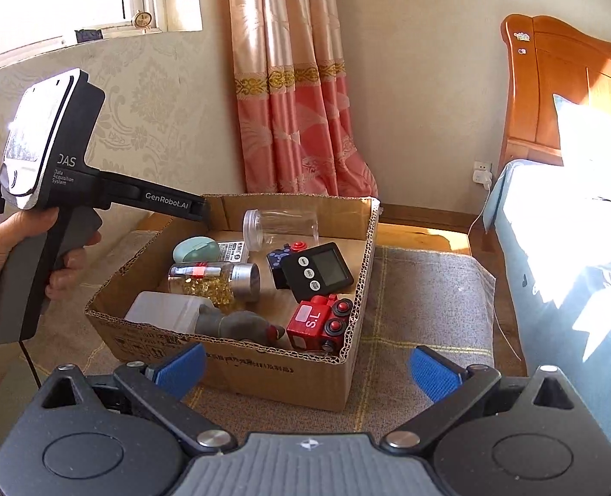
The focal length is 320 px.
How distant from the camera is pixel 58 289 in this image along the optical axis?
17.1 cm

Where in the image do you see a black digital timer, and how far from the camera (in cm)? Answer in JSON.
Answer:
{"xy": [320, 270], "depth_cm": 33.2}

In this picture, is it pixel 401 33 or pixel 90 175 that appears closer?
pixel 90 175

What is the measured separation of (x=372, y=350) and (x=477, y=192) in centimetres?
134.3

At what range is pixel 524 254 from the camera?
2.664 ft

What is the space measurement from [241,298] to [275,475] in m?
0.27

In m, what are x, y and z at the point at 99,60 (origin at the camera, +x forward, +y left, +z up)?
(0.382, 0.340, 0.320)

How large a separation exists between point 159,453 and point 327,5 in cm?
119.1

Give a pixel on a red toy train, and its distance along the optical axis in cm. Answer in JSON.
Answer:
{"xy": [318, 321], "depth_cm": 26.5}

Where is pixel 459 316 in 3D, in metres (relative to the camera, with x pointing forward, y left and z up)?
(0.313, -0.167, -0.072)

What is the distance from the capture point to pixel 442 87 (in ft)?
3.71

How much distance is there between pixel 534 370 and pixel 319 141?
945 mm

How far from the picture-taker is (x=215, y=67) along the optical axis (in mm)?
723

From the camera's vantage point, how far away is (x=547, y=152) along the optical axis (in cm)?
93.1

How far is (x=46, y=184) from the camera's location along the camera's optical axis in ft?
0.44

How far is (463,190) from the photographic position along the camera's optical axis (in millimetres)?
1361

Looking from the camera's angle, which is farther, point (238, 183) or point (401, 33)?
point (401, 33)

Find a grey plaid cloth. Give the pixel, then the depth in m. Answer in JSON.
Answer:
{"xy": [423, 304], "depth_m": 0.333}

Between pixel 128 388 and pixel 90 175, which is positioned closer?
pixel 128 388

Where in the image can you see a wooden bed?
[578,85]

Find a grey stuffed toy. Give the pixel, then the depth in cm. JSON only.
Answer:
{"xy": [238, 325], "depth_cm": 24.3}

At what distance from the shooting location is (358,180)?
1.21m

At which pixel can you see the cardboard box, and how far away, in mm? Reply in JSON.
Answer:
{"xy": [273, 375], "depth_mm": 219}
